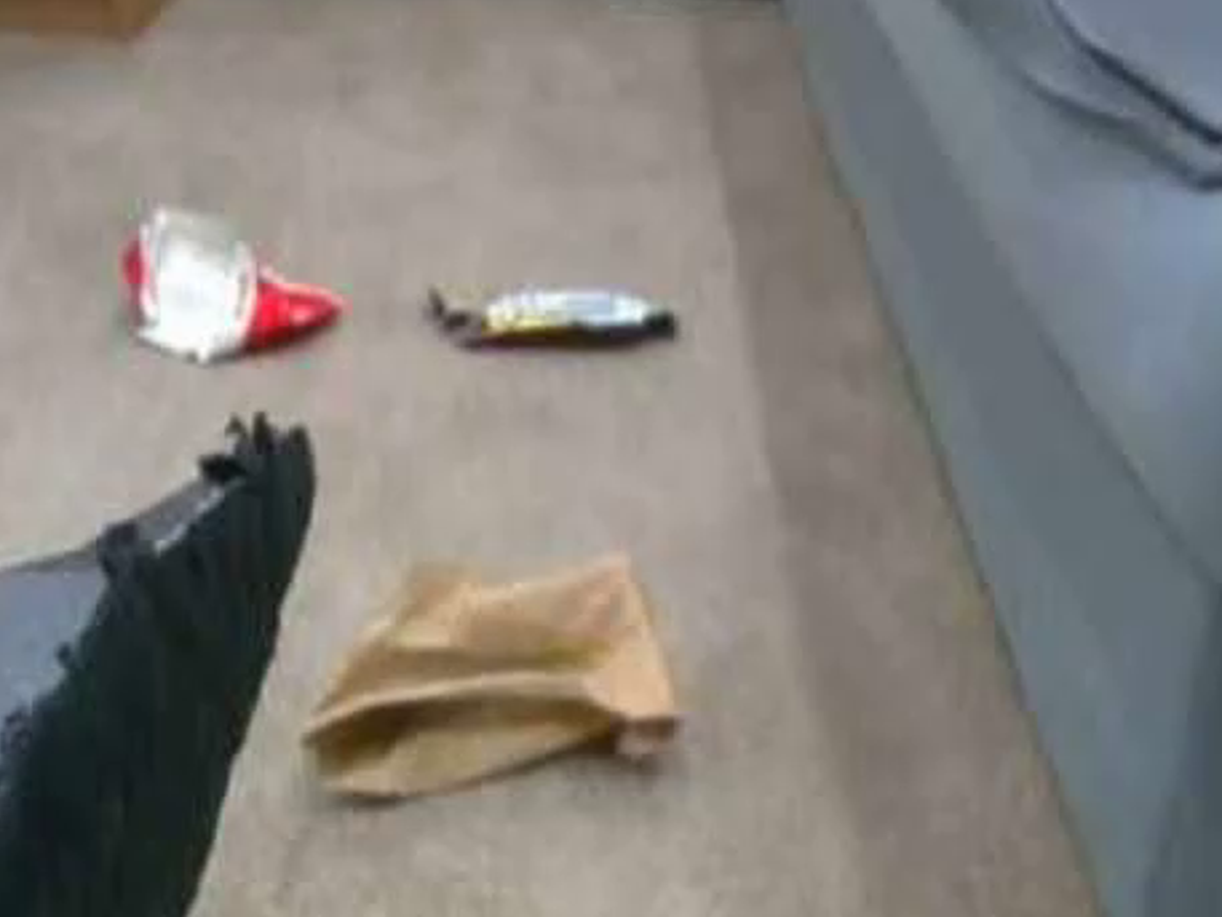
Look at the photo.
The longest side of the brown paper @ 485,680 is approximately 6.7 inches.
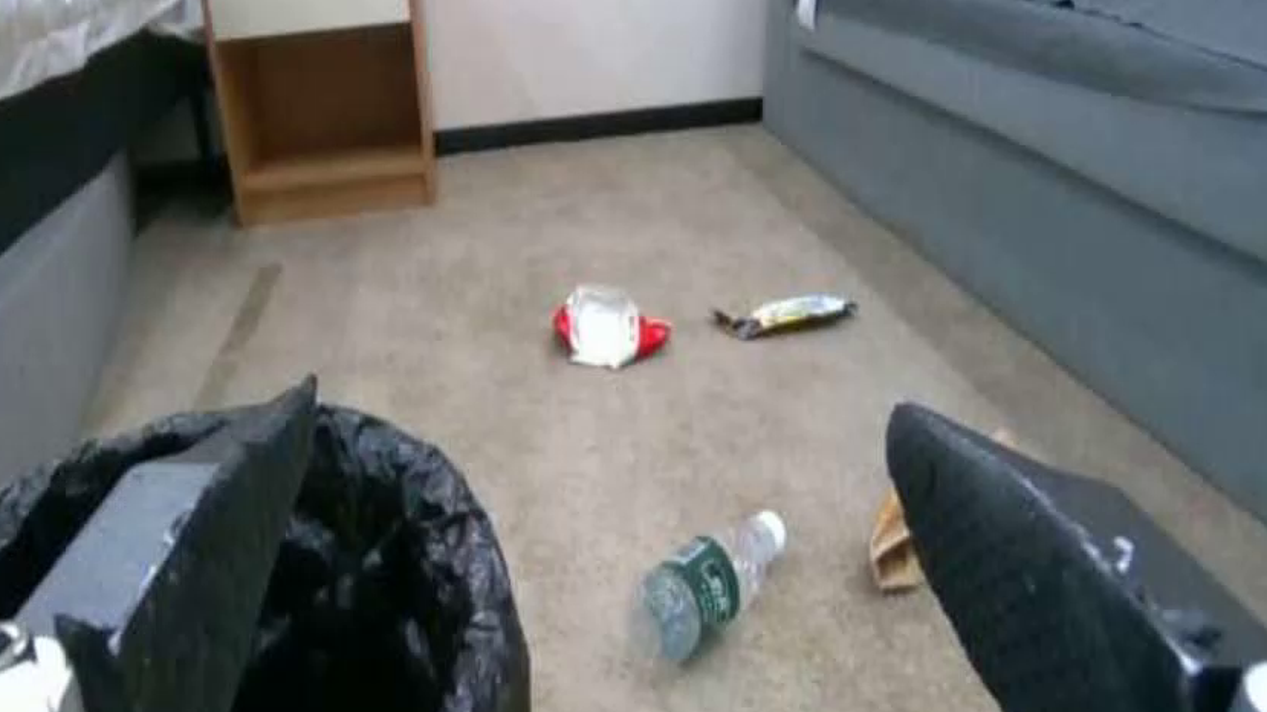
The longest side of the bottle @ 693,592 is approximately 6.1 inches.
